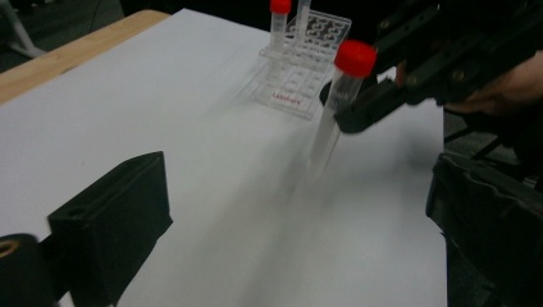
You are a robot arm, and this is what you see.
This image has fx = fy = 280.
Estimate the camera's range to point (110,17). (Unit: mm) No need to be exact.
1829 mm
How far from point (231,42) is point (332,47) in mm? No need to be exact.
196 mm
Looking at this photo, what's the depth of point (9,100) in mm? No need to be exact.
358 mm
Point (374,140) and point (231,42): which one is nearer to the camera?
point (374,140)
